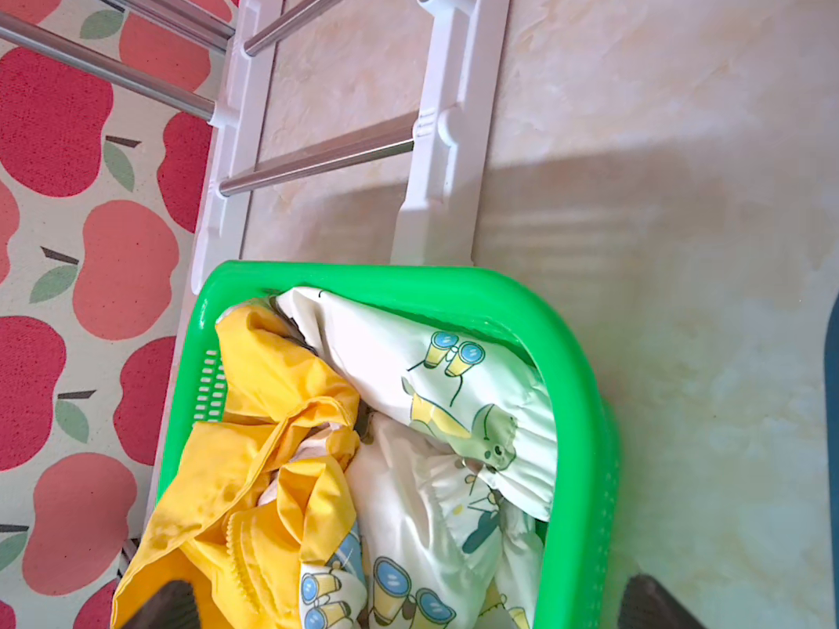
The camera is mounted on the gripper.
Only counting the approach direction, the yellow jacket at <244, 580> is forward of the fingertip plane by 11 centimeters.
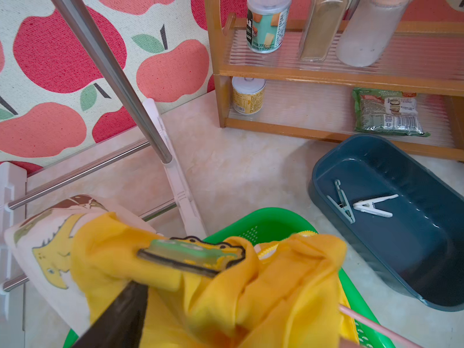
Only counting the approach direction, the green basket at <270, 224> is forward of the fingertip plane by 17 centimeters.
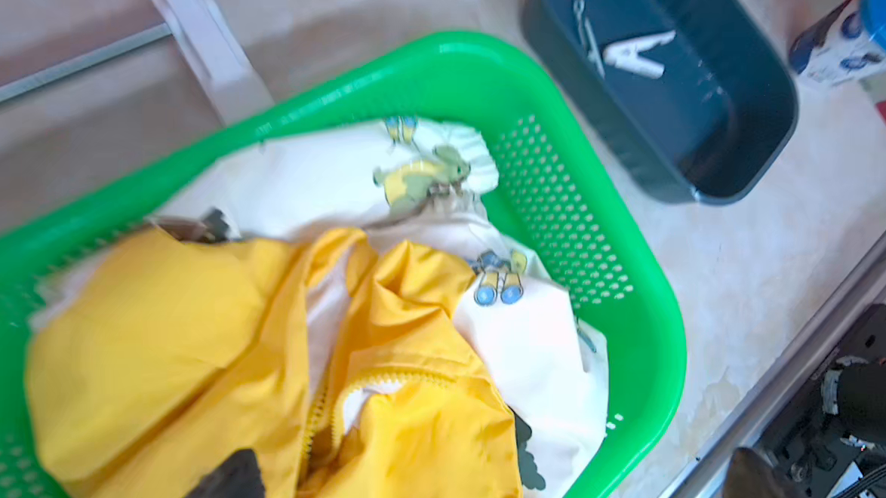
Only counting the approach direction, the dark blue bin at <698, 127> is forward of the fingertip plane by 39 centimeters.
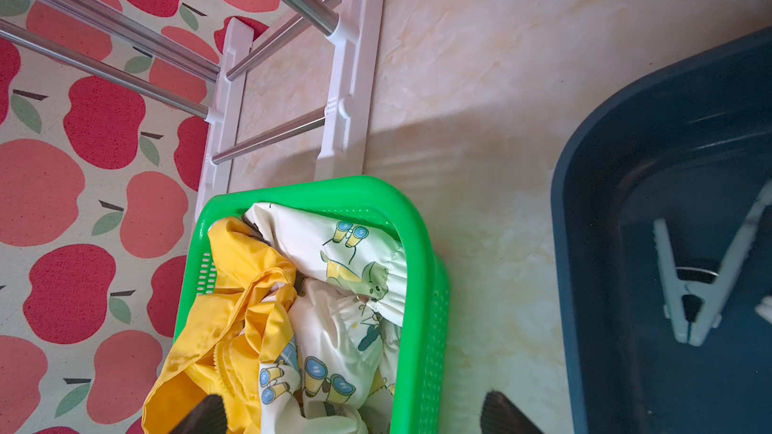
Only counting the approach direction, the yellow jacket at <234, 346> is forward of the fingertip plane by 13 centimeters.
